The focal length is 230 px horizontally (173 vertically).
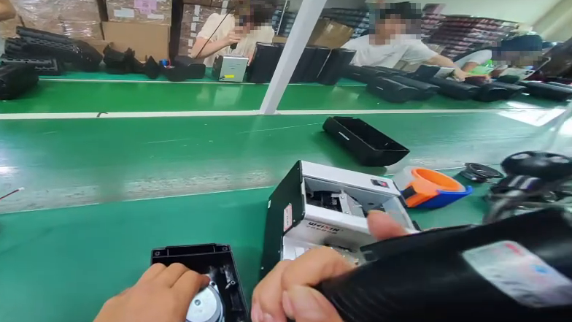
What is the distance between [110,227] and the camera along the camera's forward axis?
279 millimetres

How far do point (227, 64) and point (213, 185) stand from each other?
85.0cm

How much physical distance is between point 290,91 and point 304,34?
0.724 meters

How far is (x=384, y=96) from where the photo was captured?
4.483ft

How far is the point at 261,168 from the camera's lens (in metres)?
0.558

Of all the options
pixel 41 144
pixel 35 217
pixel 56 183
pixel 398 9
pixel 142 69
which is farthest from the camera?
pixel 398 9

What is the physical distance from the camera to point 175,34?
260.8cm

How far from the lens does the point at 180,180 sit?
1.410 feet

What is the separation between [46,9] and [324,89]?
2949 mm

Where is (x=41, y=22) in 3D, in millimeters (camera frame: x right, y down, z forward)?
(-2470, -1984, 1591)

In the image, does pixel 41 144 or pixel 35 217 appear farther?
pixel 41 144

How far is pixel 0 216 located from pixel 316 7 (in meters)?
0.897

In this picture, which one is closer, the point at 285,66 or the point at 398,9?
the point at 285,66

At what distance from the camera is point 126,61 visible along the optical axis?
33.13 inches

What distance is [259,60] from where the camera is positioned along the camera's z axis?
107.8 cm

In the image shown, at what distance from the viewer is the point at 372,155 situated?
2.363ft

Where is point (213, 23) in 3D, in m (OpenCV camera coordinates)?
(-0.349, -0.967, 1.115)

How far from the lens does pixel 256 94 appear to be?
1.241 metres

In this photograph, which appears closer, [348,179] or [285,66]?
[348,179]

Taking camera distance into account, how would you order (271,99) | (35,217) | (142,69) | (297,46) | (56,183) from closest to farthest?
(35,217)
(56,183)
(297,46)
(271,99)
(142,69)

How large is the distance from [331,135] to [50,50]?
116.5cm

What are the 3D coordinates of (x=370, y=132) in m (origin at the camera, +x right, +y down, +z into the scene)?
(0.215, -0.106, 0.766)

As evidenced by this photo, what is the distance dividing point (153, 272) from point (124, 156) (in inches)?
13.60
